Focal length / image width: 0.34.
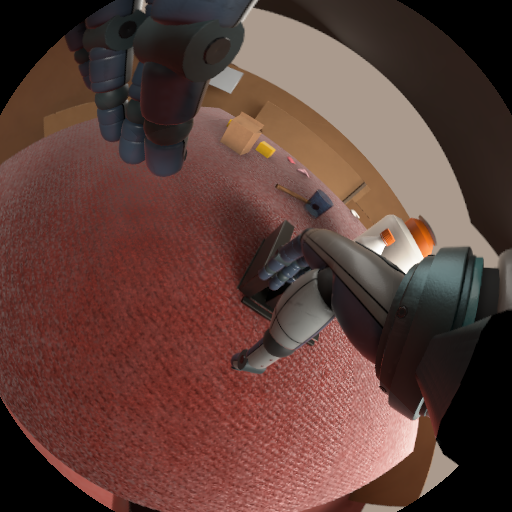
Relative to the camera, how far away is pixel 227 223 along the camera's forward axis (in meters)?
0.307

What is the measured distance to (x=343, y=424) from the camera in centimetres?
19.8

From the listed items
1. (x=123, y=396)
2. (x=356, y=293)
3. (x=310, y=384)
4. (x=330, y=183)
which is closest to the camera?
(x=356, y=293)

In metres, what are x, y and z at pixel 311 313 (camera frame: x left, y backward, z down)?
(-0.026, -0.077, 0.027)

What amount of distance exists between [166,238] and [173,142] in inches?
8.56

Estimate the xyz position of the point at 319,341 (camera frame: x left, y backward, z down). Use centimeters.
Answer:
(-11.5, -28.0, 15.5)

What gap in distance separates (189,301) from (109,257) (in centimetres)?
11.9

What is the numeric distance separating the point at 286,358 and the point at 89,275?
288mm

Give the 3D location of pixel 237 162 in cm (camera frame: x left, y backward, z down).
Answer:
(5.3, -45.5, -26.8)

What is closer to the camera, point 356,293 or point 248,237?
point 356,293

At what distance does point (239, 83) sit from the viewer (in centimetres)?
129.1

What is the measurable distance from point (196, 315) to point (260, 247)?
0.171 meters

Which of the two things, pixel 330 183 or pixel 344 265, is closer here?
pixel 344 265

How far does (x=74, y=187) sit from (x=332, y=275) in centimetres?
36.3

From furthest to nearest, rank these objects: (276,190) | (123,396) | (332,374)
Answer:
(276,190)
(332,374)
(123,396)

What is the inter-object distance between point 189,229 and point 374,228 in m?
0.426

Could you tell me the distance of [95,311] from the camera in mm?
129

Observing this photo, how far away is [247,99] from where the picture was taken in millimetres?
1415

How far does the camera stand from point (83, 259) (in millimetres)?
142

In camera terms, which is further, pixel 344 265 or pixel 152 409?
pixel 152 409

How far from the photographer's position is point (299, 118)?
4.642ft

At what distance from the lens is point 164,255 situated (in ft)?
0.698

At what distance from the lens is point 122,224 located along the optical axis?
195 millimetres
